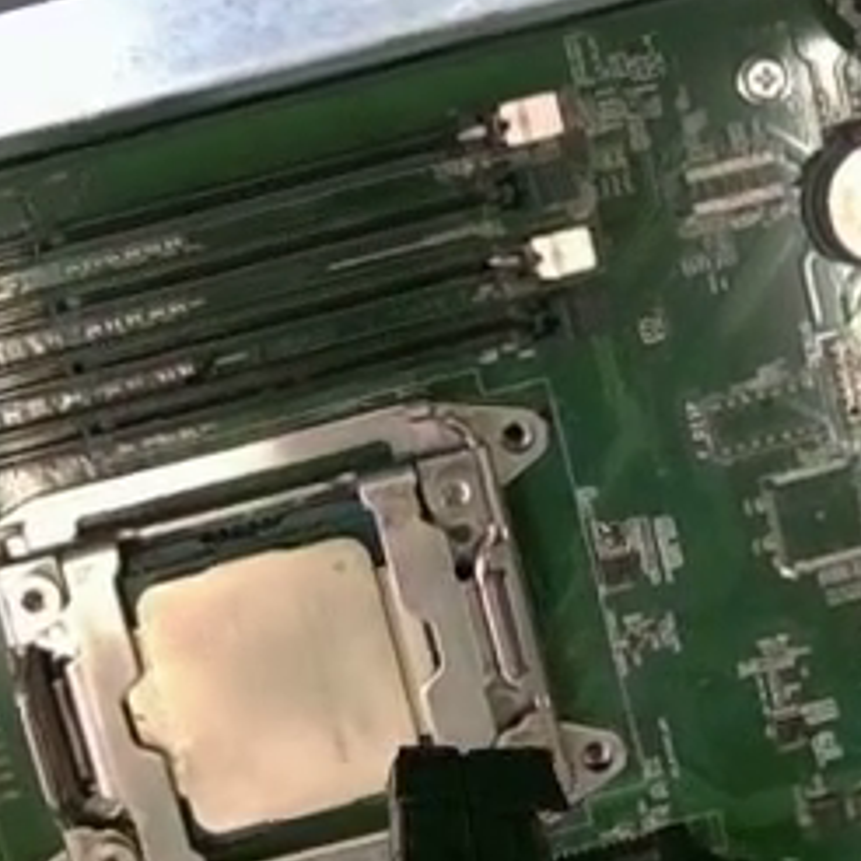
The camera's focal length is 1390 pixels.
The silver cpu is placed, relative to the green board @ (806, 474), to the left in this shot.
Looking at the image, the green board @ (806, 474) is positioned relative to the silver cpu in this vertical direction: up.
